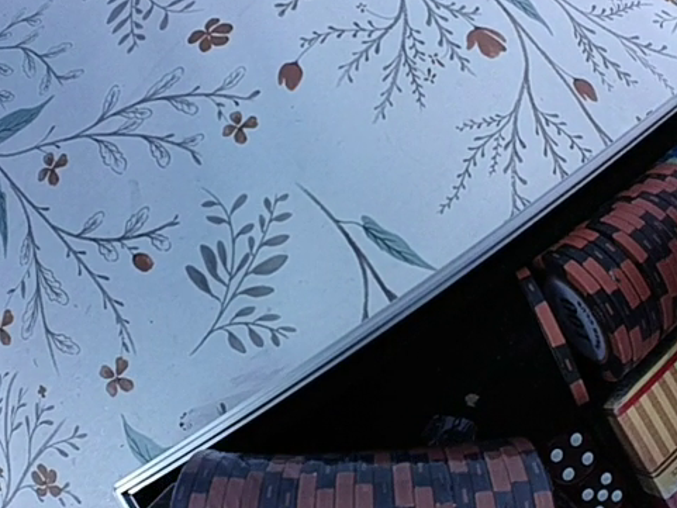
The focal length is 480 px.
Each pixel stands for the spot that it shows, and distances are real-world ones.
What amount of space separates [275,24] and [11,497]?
202 millimetres

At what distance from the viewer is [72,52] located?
17.2cm

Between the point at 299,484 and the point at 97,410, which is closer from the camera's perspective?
the point at 299,484

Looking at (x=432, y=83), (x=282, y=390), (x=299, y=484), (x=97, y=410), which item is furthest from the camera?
(x=432, y=83)

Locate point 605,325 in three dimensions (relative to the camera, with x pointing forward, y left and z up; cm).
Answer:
(9.7, -6.1, -1.6)

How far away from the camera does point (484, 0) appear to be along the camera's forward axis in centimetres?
16.9

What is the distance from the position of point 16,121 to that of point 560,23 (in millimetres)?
228

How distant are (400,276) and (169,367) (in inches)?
3.02

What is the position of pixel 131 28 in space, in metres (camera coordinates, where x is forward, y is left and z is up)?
(0.172, 0.086, 0.093)

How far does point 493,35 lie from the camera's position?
16.4 centimetres

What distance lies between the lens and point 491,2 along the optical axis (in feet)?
0.55

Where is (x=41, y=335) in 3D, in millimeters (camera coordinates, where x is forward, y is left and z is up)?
(144, 104, -28)

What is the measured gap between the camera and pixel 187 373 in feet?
0.46

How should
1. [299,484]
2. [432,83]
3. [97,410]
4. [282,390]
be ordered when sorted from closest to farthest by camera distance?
[299,484] → [282,390] → [97,410] → [432,83]

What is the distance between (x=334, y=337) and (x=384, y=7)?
12.4 centimetres

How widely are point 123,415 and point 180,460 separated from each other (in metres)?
0.05

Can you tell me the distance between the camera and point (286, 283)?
145mm

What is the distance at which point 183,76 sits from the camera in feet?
0.54

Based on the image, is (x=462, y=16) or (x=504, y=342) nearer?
(x=504, y=342)

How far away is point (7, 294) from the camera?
0.486ft

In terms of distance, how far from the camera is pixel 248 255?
148 millimetres

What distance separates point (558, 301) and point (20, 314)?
0.568ft
